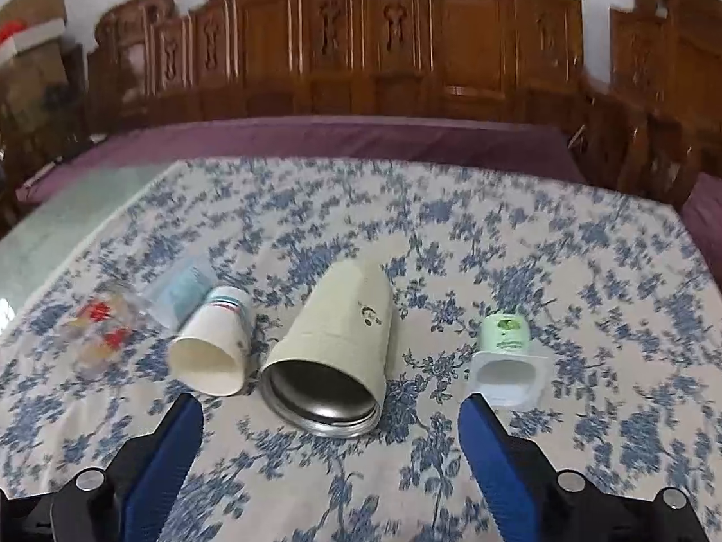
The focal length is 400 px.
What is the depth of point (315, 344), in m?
0.261
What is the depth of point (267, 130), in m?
1.204
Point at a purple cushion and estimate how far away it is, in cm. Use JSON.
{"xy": [530, 150], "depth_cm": 91.0}
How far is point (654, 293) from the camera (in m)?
0.363
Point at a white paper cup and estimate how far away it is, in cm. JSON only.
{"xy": [209, 350], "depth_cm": 31.9}
